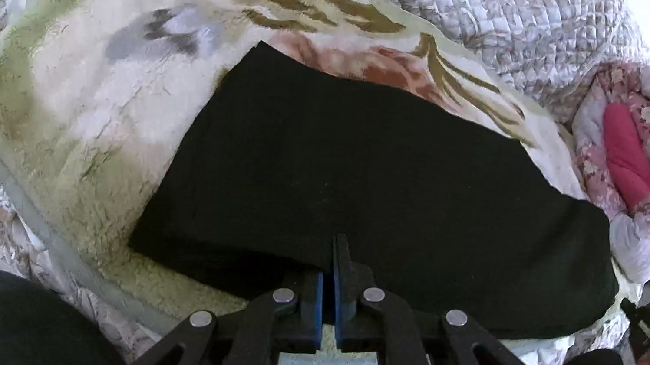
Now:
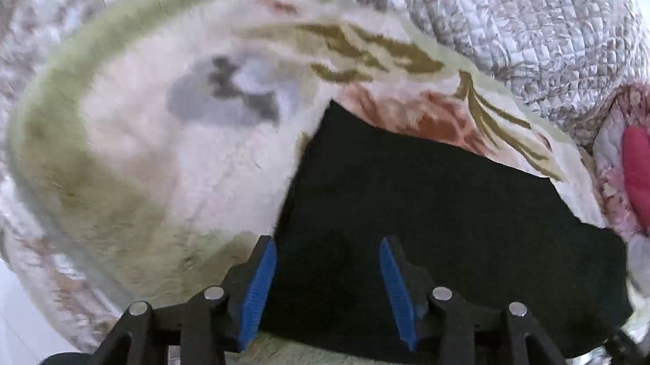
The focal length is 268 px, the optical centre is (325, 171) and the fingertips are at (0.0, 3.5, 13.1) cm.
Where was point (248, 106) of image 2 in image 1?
[168, 41]
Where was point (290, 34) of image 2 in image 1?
out of view
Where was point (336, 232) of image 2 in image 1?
[247, 160]
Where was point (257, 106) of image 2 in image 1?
[177, 41]
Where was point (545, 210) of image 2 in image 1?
[514, 174]
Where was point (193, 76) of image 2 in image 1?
[132, 26]
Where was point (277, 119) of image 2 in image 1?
[194, 51]
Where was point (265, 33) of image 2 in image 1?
out of view
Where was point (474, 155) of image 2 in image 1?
[425, 102]
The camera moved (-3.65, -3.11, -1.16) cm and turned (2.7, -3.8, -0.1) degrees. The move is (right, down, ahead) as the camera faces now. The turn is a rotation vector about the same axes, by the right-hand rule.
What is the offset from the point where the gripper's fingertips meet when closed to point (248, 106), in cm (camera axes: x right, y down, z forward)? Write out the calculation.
Match in image 1: (168, 41)
Lens distortion: too large to triangulate
Estimated depth ≈ 14.0 cm
Right of the camera ≈ -4.3 cm
Down from the camera ≈ -3.6 cm
From the fingertips = (right, down, depth) − fingertips = (-4.3, -3.6, 14.0) − (0.0, 3.5, 13.1) = (-4.3, -7.1, 0.9) cm
Between the fingers? no
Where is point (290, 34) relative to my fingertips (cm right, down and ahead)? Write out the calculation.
Match in image 1: out of view, so can't triangulate
Estimated depth ≈ 19.0 cm
Right of the camera ≈ -2.7 cm
Down from the camera ≈ -10.8 cm
From the fingertips = (right, down, depth) − fingertips = (-2.7, -10.8, 19.0) − (0.0, 3.5, 13.1) = (-2.7, -14.3, 5.9) cm
Between the fingers? no
